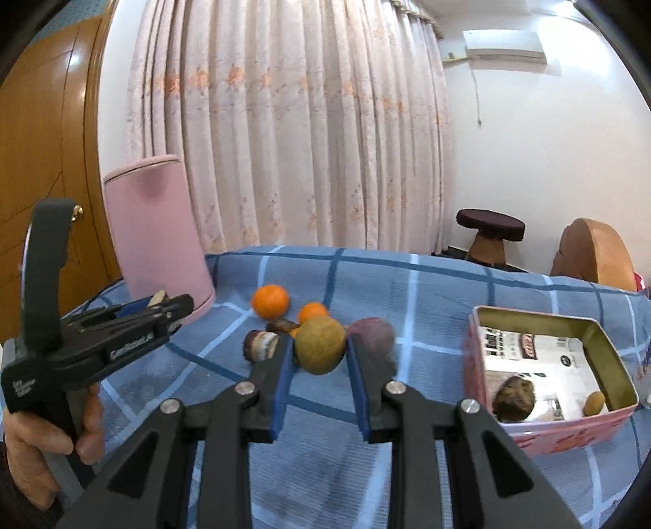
- If an editor dragged the two together until they overlapped, respecting occlusion by depth, which of the smooth orange citrus fruit at x=269, y=302 or the small yellow-green fruit at x=320, y=342 would get covered?
= the smooth orange citrus fruit
- Would a stick that only spans the distance from the camera to the smooth orange citrus fruit at x=269, y=302 be long enough to touch the small yellow-green fruit at x=320, y=342 from the camera?
= yes
